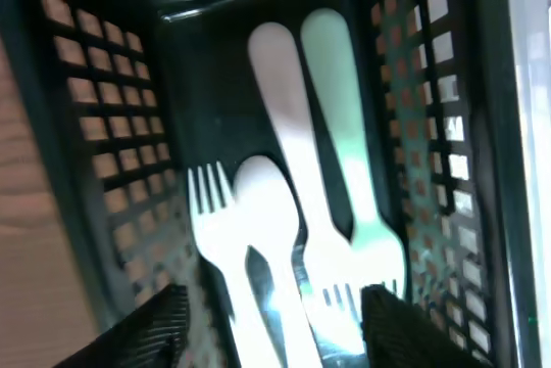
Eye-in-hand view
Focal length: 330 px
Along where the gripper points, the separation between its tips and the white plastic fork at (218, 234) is 7.6 cm.
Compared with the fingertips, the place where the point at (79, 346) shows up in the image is lower.
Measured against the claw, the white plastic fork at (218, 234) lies left.
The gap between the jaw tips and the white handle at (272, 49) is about 11.9 cm.
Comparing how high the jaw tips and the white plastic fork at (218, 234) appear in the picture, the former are lower.
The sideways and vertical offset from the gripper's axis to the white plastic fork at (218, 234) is 2.6 cm to the left and 2.9 cm down.
